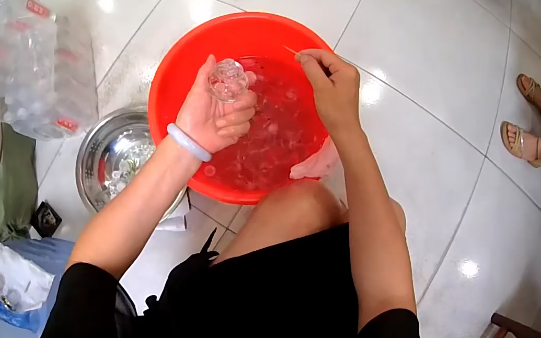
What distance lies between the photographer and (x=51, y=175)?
832 millimetres

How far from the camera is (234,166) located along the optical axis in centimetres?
72.3

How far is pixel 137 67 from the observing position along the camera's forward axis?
88.2 cm

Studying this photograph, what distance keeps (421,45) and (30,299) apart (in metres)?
1.216

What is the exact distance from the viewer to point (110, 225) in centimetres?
33.7

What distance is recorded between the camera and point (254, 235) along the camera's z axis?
0.445m

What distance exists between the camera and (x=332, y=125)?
0.346m

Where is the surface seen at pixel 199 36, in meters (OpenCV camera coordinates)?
(-0.122, -0.244, 0.544)

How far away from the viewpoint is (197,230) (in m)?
0.816

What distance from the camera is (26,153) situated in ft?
2.611

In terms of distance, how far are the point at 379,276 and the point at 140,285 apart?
752 millimetres

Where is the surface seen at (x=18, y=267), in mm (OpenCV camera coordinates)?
(-504, 209, 485)

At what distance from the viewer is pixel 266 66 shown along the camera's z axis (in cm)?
69.3

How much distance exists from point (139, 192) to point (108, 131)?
0.529 m

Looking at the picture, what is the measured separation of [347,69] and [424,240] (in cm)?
66.5

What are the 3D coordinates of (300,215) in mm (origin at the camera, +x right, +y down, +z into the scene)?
(40, 61, 421)
